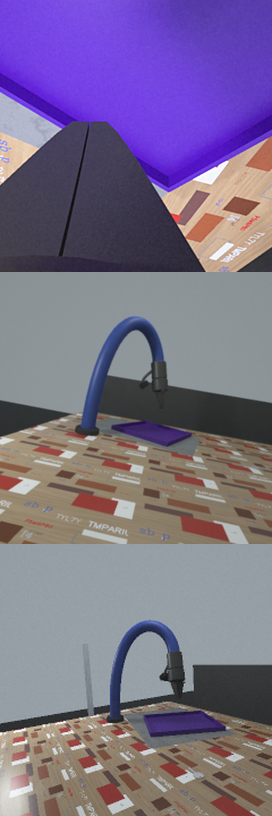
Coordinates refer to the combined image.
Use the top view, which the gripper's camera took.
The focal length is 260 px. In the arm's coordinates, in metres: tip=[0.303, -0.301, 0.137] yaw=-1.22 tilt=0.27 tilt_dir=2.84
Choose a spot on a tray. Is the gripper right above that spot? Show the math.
Tray: at (141, 37)
Spot straight below the gripper: (124, 31)
Offset right in the picture ~ 0.013 m
Offset up in the picture ~ -0.004 m
Picture right, in the arm's axes = (cos(yaw), sin(yaw)) = (cos(-1.22), sin(-1.22)) = (0.344, -0.939)
Picture up, in the arm's axes = (-sin(yaw), cos(yaw)) = (0.939, 0.344)
Move = offset right * picture right + offset up * picture up = 0.013 * (0.344, -0.939) + (-0.004) * (0.939, 0.344) = (0.001, -0.014) m
Goal = tip + move = (0.303, -0.301) + (0.001, -0.014) = (0.304, -0.315) m
Length of the move = sqrt(0.001**2 + (-0.014)**2) = 0.014 m
Lined up (within 0.02 m)? 0.014 < 0.02, so yes
